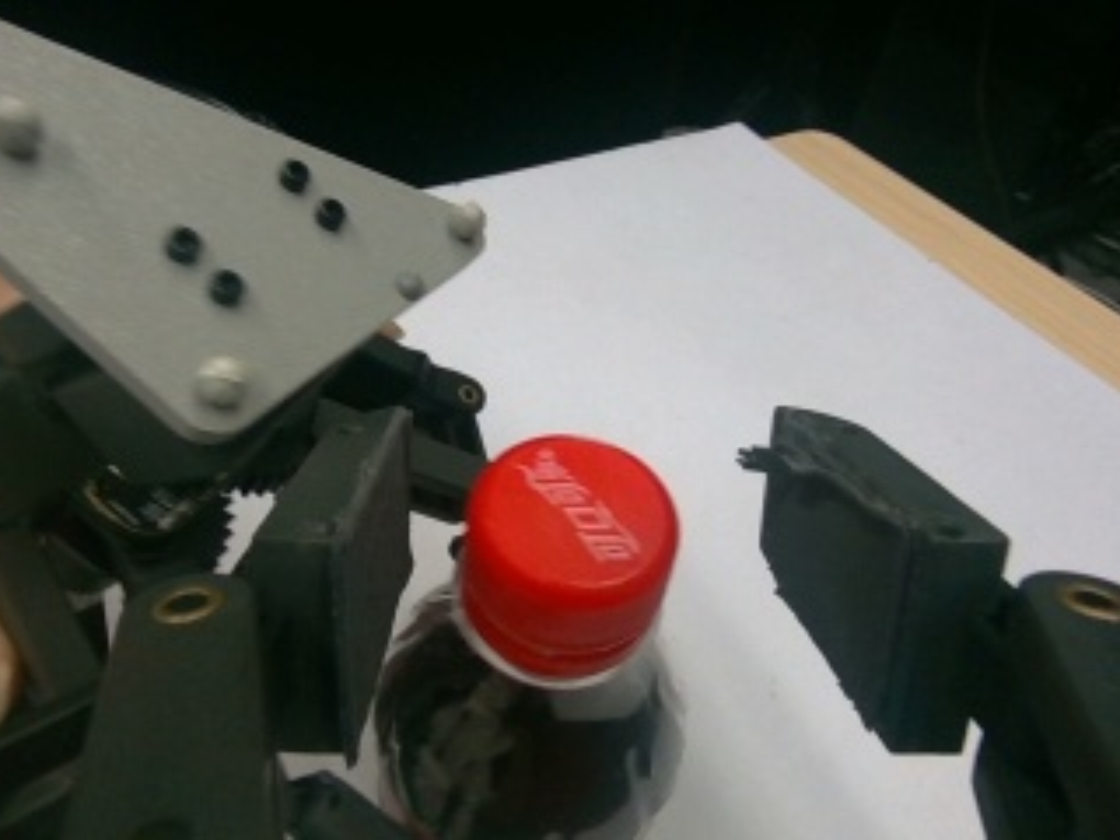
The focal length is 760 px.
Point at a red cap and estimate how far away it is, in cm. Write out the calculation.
Location: (568, 544)
Opposite edges: (465, 550), (671, 573)
Apparent size = √((671 − 465)² + (573 − 550)²) = 207 px
Physical size ≈ 2.4 cm
Depth = focal length × physical size ÷ apparent size = 760 × 2.4 ÷ 207 = 8.8 cm
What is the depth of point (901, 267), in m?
0.47
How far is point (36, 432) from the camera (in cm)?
9.7
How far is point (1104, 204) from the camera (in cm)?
170.1
